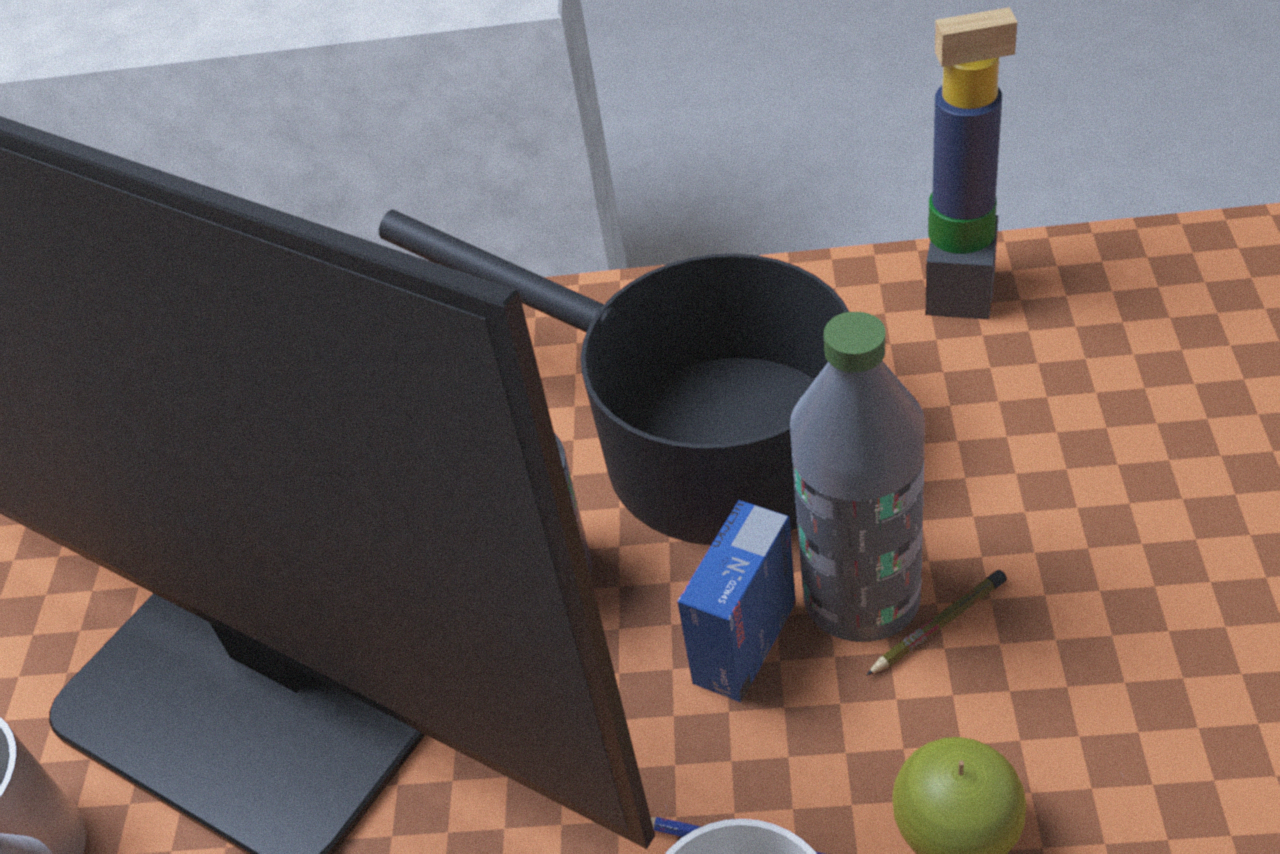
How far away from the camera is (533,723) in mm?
667

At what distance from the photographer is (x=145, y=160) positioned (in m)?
1.906

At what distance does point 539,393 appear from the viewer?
0.479 metres

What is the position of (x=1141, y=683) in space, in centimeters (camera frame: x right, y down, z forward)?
(27.8, 14.2, 81.2)

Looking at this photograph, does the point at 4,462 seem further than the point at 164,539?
Yes

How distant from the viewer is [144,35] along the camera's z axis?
1.845 metres

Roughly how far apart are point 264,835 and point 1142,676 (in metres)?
0.494

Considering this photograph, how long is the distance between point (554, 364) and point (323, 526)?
42.0 cm

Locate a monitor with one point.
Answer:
(294, 505)

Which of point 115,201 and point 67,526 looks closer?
point 115,201

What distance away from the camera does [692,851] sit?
2.238 feet

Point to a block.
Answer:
(960, 282)

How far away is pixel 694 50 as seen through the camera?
2.942 meters

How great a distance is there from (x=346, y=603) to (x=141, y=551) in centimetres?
17.9

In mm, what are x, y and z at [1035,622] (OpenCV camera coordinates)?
(229, 113, 847)

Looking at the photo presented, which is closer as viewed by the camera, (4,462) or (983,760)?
(983,760)

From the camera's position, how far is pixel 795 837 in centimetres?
67.1

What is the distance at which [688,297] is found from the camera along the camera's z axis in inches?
38.45

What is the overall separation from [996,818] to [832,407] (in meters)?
0.216
